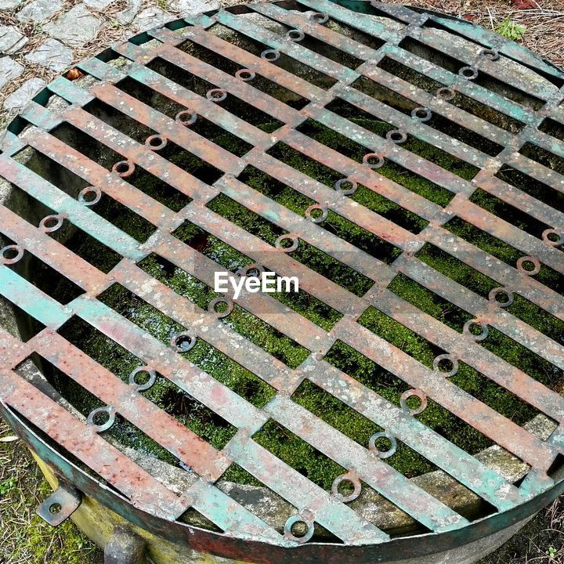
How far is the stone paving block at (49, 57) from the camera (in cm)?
359.8
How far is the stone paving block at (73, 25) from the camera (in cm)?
373.2
